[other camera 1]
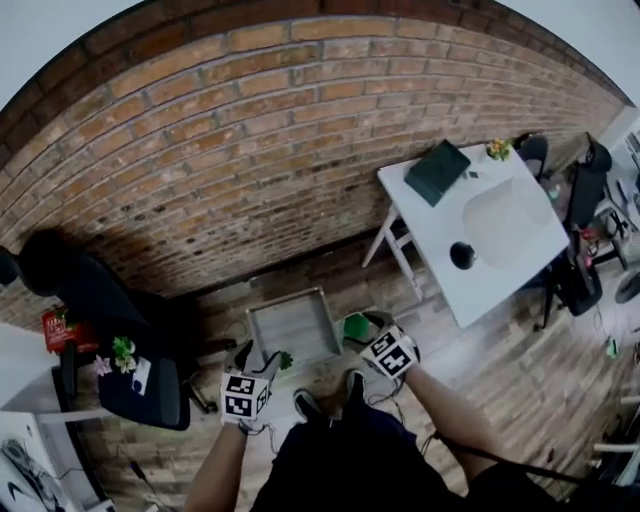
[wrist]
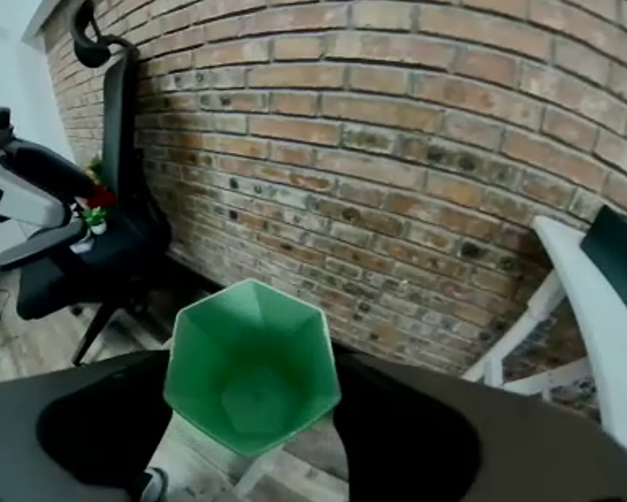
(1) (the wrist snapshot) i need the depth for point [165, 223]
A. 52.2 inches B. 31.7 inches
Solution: B. 31.7 inches
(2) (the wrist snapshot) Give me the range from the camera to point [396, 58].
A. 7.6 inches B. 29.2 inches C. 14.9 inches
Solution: C. 14.9 inches
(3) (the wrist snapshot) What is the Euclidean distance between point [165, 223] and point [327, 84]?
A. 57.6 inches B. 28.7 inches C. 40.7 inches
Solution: B. 28.7 inches
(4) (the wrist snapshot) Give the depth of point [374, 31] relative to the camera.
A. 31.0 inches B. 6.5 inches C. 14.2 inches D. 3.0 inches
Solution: C. 14.2 inches
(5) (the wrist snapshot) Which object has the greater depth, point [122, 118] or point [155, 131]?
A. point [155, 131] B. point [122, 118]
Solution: A. point [155, 131]
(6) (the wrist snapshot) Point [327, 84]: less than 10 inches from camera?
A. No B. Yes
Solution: A. No
